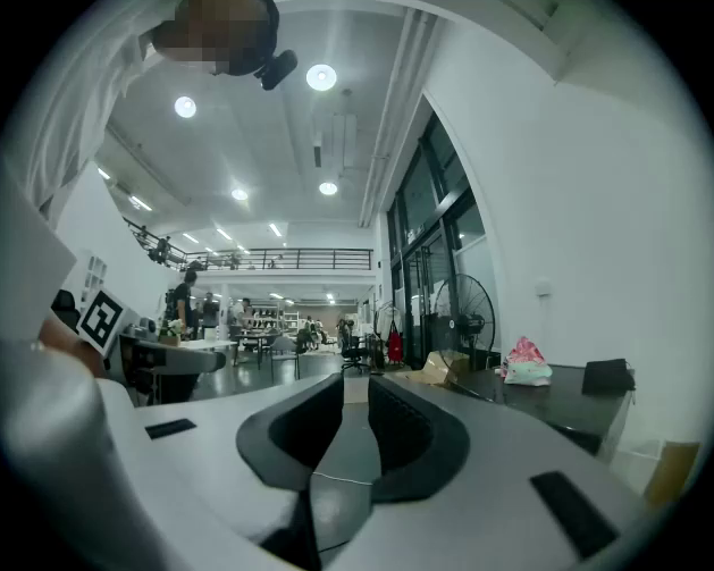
Depth reading at pixel (476, 149)? Use a full sentence. Answer: From the viewpoint of this photo, pixel (476, 149) is 1.20 metres away.
What's the depth to pixel (338, 279)? Use a full sentence. Answer: The estimated depth of pixel (338, 279) from the camera is 5.86 metres.
Estimate how far from the lens pixel (251, 325) is. Use a full sentence. Answer: From the viewpoint of this photo, pixel (251, 325) is 5.47 metres away.
From this vantage point, how far off is pixel (393, 361)? Tell me briefly. Answer: The range from the camera to pixel (393, 361) is 3.43 metres.
What's the distance to pixel (262, 346) from the camera position? Tell me briefly. Answer: The photo places pixel (262, 346) at a depth of 4.66 metres.
